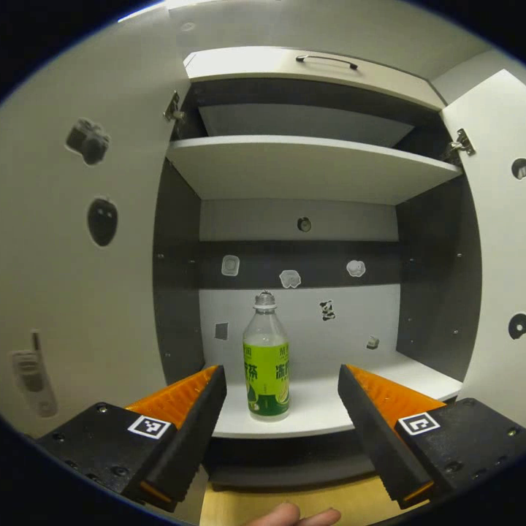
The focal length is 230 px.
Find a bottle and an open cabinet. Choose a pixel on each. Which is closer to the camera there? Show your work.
Bottle: at (266, 358), depth: about 26.7 cm
Open cabinet: at (318, 164), depth: about 33.2 cm
Comparison: 26.7 < 33.2
Closer: bottle
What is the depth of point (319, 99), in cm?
31.7
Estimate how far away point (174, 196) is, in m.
0.32
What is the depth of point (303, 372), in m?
0.46
